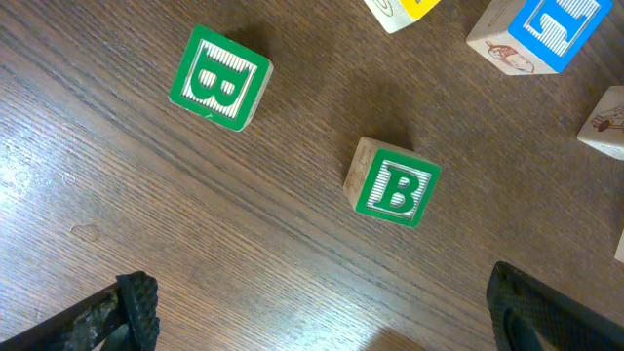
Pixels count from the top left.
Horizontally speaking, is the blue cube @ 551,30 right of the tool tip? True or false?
True
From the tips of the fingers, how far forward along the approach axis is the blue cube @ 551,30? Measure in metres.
0.063 m
